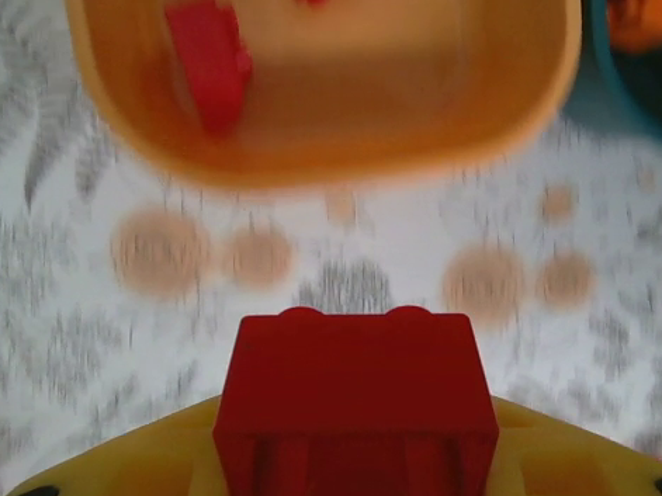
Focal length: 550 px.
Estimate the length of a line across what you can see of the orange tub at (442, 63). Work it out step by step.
Actual size ≈ 16.1 cm
Opposite edges: (73, 37), (578, 37)
Size in pixels = 578 − 73 = 505 px
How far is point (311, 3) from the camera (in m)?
0.227
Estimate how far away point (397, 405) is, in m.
0.066
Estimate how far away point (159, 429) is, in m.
0.078
